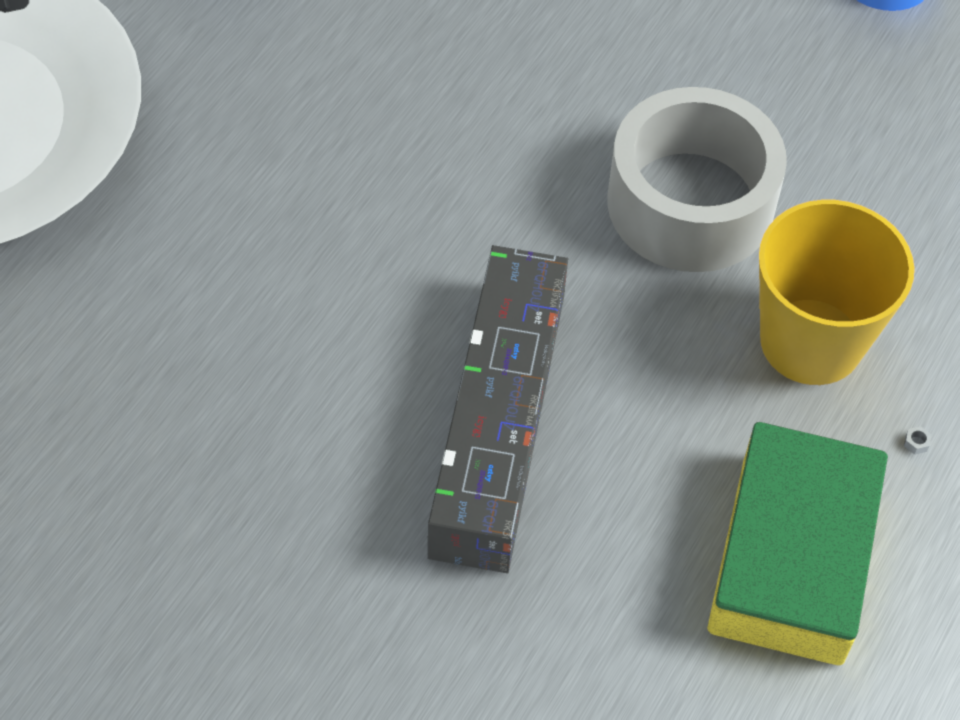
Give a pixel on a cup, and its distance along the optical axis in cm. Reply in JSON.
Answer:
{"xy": [828, 282], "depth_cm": 108.9}

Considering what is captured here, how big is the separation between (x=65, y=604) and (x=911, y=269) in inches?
18.81

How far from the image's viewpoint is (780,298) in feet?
3.317

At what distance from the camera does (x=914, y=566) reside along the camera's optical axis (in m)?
1.017

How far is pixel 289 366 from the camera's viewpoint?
1.074 metres

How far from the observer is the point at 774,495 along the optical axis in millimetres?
994

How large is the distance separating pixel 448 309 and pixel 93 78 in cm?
26.8

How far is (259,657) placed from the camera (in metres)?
0.980

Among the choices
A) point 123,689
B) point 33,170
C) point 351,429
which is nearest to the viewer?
point 123,689

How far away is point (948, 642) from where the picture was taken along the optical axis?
39.12 inches

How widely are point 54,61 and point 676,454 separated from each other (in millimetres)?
456

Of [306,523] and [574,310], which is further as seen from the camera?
[574,310]

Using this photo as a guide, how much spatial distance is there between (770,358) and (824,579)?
0.510 feet

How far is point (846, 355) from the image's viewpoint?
40.95 inches

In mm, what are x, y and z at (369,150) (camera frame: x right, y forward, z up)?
(-67, 1157, 126)

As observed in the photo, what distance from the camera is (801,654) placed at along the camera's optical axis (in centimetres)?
98.3

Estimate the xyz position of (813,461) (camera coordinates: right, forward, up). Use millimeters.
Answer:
(174, 1006, -53)

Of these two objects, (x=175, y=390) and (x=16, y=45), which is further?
(x=16, y=45)
